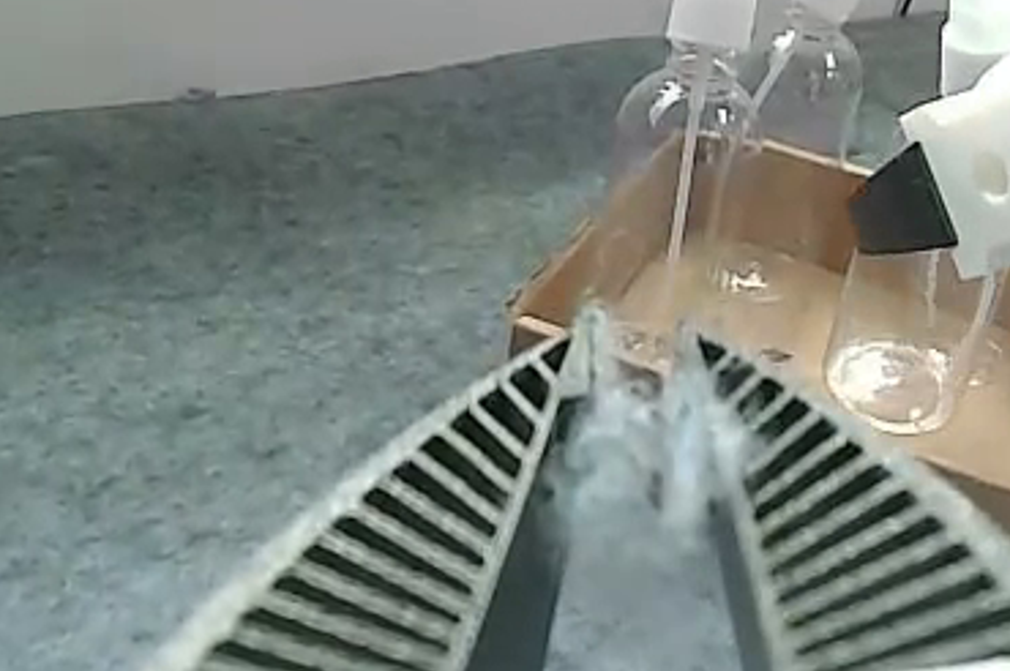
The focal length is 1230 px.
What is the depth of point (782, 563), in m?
0.099
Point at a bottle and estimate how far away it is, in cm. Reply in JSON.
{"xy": [686, 121], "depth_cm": 33.7}
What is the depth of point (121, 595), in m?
0.278
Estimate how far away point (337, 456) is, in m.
0.328
